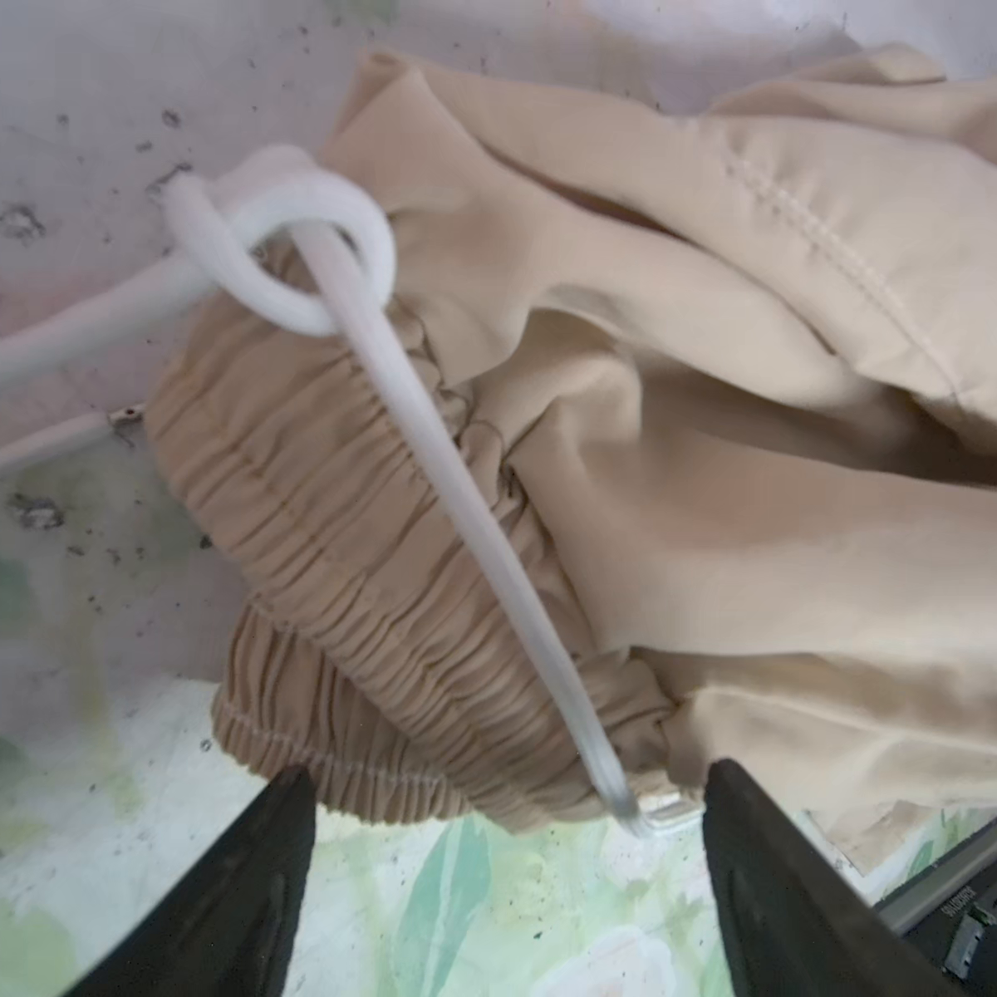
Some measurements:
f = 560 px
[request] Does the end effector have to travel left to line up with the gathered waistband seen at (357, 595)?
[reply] yes
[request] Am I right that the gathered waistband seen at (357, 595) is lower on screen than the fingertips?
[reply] No.
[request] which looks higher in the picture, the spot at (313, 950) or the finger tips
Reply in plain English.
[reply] The finger tips are higher in the picture.
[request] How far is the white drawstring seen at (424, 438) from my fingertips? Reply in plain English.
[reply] Measured from the fingertips, the white drawstring seen at (424, 438) is 6 centimeters away.
